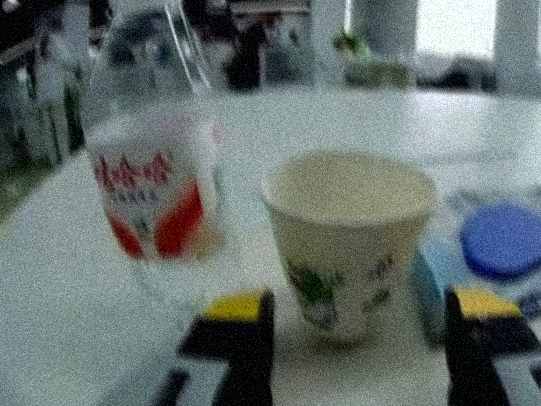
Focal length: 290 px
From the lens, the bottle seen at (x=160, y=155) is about 3.6 inches away.
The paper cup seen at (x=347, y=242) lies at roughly 3.9 inches from the camera.
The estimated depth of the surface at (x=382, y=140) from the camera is 15.7 inches.
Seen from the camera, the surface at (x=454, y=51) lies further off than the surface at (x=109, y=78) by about 107.6 inches.
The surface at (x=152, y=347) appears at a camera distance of 5.6 inches.
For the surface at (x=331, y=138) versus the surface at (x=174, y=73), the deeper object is the surface at (x=331, y=138).
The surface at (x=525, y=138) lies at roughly 15.0 inches from the camera.
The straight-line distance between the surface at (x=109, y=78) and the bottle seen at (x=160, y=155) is 1.3 inches.
